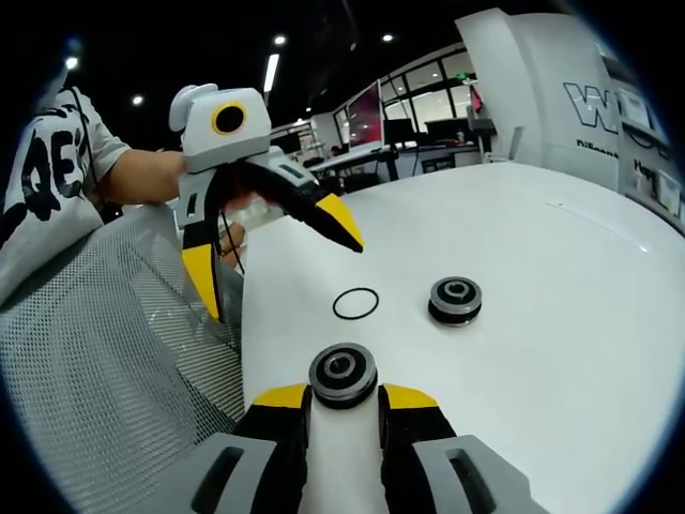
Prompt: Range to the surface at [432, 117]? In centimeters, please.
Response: 274.7

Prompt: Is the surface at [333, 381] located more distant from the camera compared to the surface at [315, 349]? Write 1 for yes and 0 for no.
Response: 0

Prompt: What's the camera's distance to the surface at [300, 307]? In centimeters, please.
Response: 22.3

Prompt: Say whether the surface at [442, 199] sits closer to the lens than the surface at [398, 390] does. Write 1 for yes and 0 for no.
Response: 0

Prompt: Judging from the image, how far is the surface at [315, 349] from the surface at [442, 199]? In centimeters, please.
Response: 39.2

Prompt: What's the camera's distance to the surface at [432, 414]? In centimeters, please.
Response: 6.9

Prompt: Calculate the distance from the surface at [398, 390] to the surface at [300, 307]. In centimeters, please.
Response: 14.9

